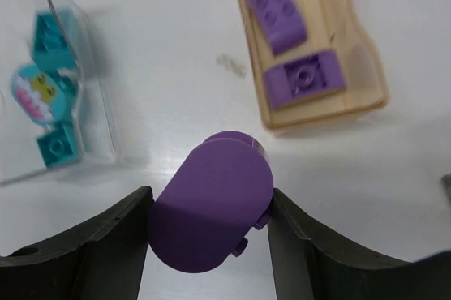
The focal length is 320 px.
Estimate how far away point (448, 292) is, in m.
0.034
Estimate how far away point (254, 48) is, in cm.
28.2
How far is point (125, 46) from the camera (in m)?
0.304
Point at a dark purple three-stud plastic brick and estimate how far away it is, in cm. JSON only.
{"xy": [216, 198], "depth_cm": 12.7}
